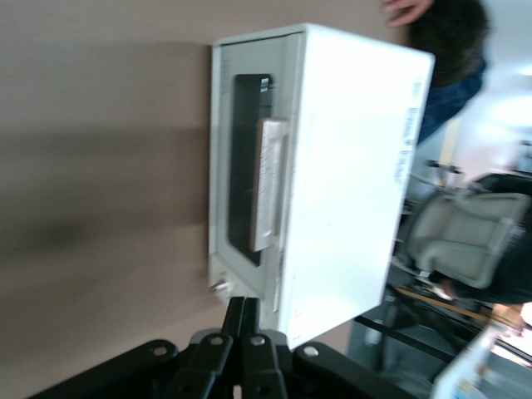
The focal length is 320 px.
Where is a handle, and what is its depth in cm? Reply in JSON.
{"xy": [267, 185], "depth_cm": 31.2}
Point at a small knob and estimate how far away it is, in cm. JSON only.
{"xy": [218, 285], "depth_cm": 45.4}
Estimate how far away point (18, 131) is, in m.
0.34
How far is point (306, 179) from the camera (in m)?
0.32
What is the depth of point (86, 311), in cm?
43.4
